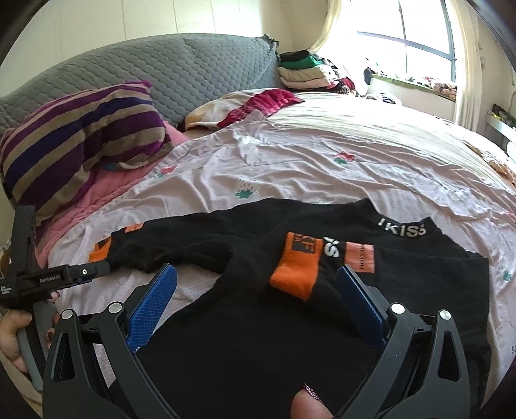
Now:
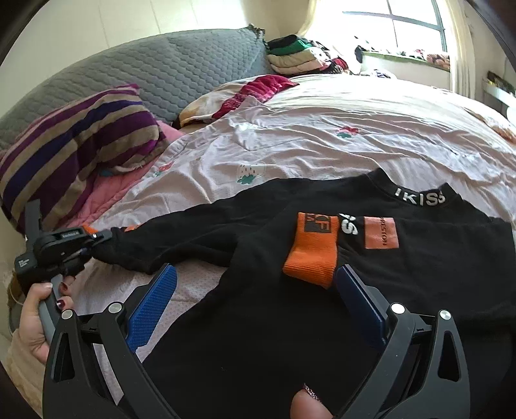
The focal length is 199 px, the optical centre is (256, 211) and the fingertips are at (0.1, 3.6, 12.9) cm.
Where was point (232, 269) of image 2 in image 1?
[225, 276]
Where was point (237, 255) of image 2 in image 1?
[230, 264]
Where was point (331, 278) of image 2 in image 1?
[310, 293]
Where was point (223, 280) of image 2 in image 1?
[216, 284]
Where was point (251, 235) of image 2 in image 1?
[244, 247]
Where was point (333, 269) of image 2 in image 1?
[313, 285]
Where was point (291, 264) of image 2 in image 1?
[276, 277]
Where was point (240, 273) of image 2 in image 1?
[231, 280]
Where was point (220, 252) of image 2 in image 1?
[215, 260]
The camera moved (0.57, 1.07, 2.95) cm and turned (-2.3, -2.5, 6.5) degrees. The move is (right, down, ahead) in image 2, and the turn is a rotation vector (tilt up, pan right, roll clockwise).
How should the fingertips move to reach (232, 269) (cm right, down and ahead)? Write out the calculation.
Match in image 1: (225, 276)
Lens distortion: small
With the camera's turn undone = (225, 276) rotated by (2.3, 2.5, -6.5) degrees = (241, 270)
Parallax in x = 241 - 232 = 9 px, too small to triangulate
Estimated depth ~ 18.5 cm
Right of the camera ~ -2.3 cm
Down from the camera ~ 5.6 cm
From the fingertips = (right, down, depth) - fingertips = (-2.3, 5.6, 18.5) - (0.1, 3.6, 12.9) = (-2.4, 2.0, 5.6) cm
Between the fingers? no
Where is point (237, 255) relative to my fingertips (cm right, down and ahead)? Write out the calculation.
Match in image 1: (230, 264)
Lens distortion: small
With the camera's turn undone = (230, 264) rotated by (2.3, 2.5, -6.5) degrees = (245, 257)
Parallax in x = 245 - 237 = 8 px, too small to triangulate
Estimated depth ~ 19.4 cm
Right of the camera = (x - centre x) * depth / focal length = (237 - 256) * 19.4 / 199 = -1.9 cm
Down from the camera = (y - centre y) * depth / focal length = (255 - 211) * 19.4 / 199 = 4.3 cm
From the fingertips = (right, down, depth) - fingertips = (-1.9, 4.3, 19.4) - (0.1, 3.6, 12.9) = (-2.0, 0.7, 6.5) cm
Between the fingers? no
